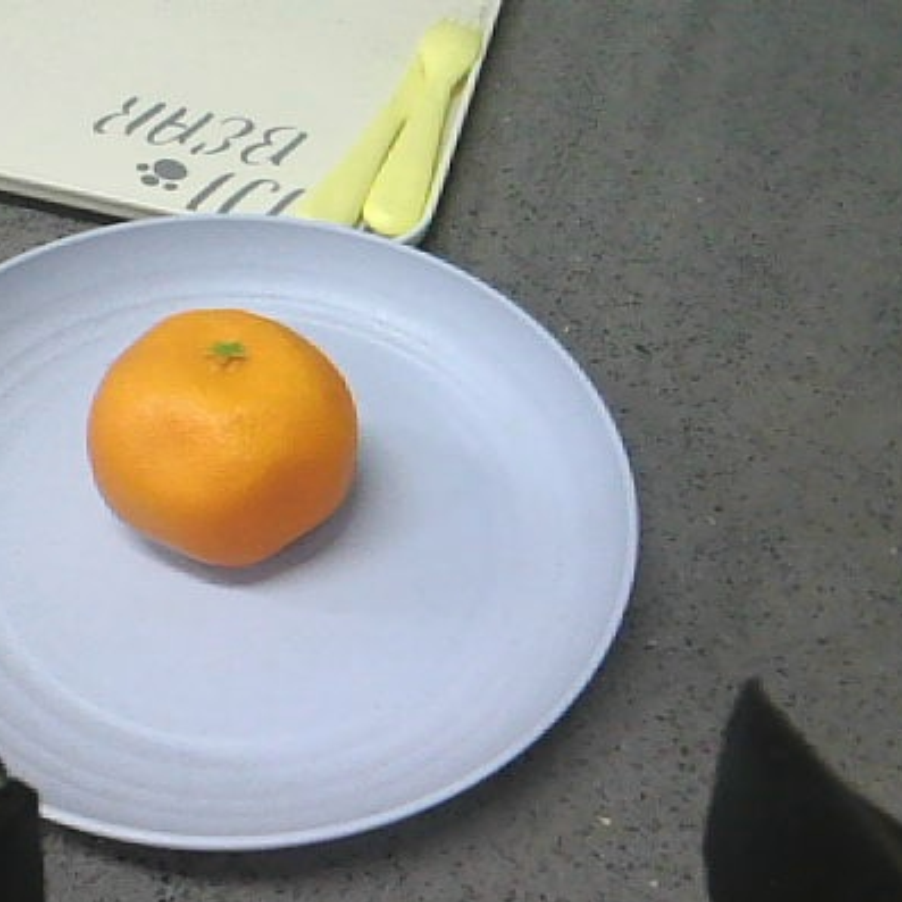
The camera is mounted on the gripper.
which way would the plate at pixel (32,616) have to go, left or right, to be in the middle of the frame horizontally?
right
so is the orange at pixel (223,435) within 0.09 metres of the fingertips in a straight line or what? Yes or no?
no
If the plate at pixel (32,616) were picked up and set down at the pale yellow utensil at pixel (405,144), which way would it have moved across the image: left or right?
right
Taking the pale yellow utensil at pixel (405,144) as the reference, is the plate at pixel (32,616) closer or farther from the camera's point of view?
closer
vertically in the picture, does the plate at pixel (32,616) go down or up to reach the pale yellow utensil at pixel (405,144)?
up
